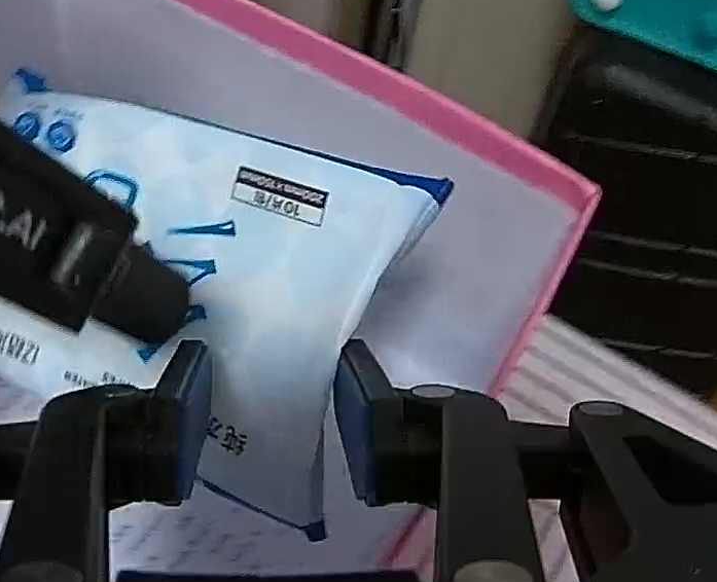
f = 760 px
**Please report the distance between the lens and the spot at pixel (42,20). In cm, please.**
25.5 cm.

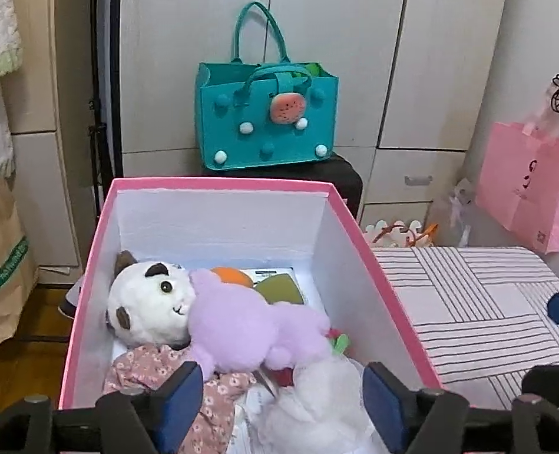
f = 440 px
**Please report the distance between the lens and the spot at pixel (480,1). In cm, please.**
105.2 cm.

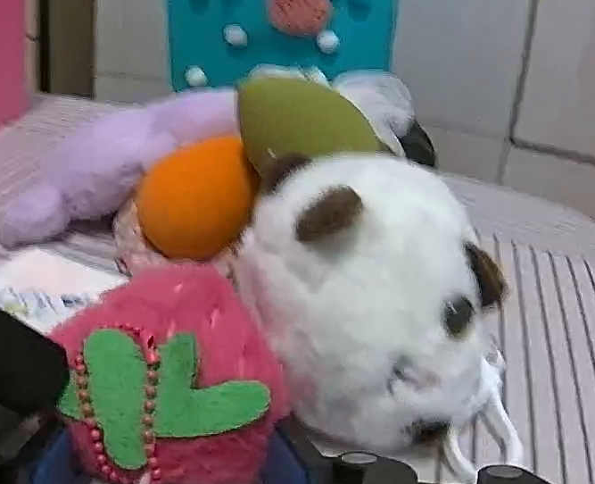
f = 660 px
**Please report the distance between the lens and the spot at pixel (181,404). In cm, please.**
14.8 cm.

